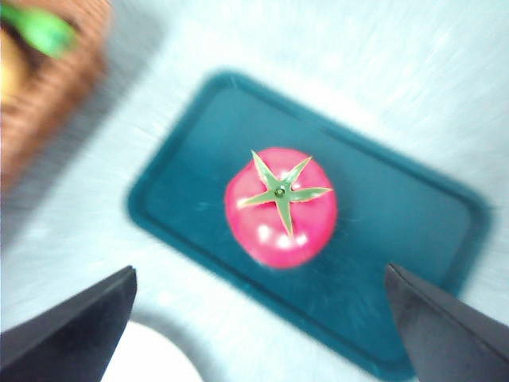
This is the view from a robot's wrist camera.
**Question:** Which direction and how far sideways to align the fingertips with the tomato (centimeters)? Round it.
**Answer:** right by 1

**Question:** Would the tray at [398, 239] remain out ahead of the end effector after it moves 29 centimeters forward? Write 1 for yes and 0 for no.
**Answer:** 0

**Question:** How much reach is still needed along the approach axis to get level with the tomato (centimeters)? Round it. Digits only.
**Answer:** 10

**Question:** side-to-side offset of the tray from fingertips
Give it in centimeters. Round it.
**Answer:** right by 11

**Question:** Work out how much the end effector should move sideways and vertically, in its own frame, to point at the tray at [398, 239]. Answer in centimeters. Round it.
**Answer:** right by 11 and down by 6

